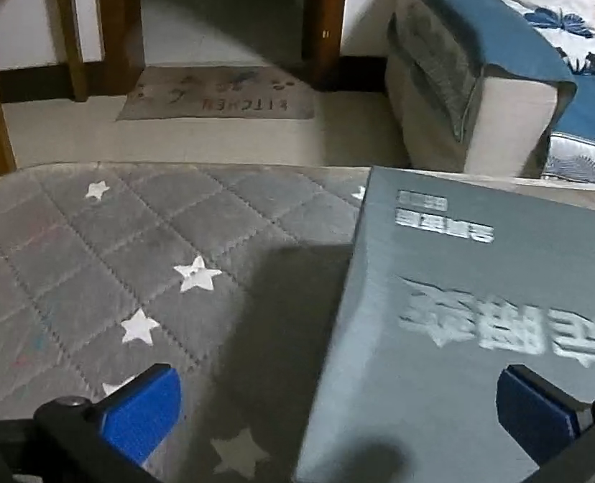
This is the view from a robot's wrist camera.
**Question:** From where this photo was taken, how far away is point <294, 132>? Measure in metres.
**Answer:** 1.743 metres

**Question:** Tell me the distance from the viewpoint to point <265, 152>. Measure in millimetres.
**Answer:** 1644 millimetres

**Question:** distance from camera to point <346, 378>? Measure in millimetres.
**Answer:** 190 millimetres

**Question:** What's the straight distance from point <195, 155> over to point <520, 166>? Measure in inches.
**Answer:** 37.3 inches

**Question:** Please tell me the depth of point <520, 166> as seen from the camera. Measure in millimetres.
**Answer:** 1172 millimetres

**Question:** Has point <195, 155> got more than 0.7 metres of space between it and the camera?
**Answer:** Yes

